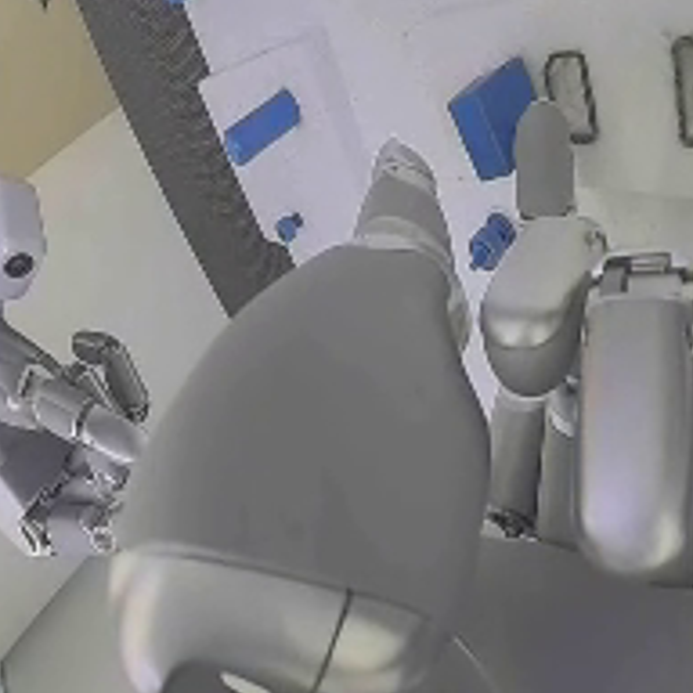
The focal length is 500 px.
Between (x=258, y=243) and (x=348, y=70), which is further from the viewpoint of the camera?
(x=258, y=243)

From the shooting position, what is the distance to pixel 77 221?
1267mm

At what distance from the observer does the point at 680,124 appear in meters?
0.093

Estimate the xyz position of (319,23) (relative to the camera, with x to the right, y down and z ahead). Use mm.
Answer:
(-15, -105, 186)

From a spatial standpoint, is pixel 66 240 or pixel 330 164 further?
pixel 66 240

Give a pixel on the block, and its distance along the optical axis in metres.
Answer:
(492,120), 0.119 metres

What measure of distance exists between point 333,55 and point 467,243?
8.5 centimetres

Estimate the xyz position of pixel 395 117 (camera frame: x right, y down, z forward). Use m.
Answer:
(0.018, -0.072, 0.183)

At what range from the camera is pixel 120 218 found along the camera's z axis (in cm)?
134.6

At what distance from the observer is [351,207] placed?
0.767 feet

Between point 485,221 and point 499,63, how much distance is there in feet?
0.200

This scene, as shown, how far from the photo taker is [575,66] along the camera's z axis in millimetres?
107

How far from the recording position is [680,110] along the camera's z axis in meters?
0.091

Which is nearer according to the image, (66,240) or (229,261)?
(229,261)

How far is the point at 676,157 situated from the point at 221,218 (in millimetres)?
403

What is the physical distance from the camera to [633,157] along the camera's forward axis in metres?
0.110

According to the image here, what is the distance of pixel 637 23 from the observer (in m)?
0.089

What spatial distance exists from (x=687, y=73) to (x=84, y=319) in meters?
1.506
